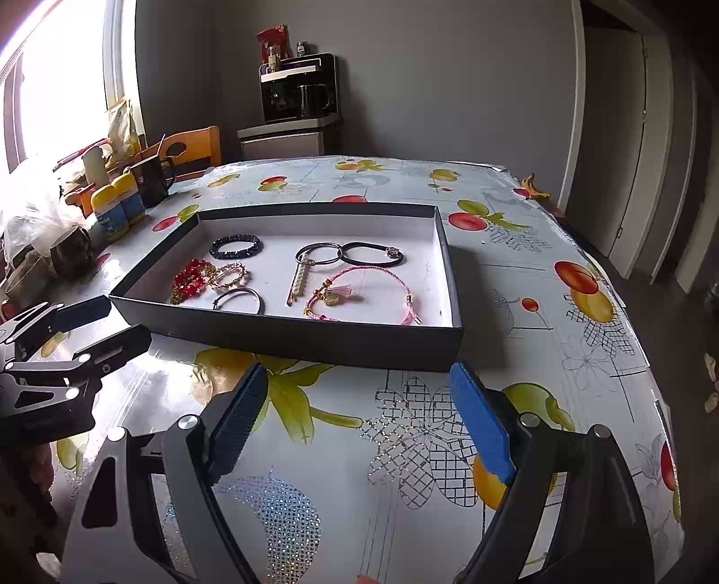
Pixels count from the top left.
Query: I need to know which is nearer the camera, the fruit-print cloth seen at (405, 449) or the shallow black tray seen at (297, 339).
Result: The fruit-print cloth
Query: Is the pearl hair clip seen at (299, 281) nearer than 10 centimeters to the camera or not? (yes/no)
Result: No
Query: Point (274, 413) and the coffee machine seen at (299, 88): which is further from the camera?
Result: The coffee machine seen at (299, 88)
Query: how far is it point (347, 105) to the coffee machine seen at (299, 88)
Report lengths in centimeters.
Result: 27.5 centimeters
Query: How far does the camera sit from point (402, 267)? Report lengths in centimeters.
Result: 25.1 centimeters
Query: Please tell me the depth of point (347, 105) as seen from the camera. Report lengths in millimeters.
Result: 1176 millimeters
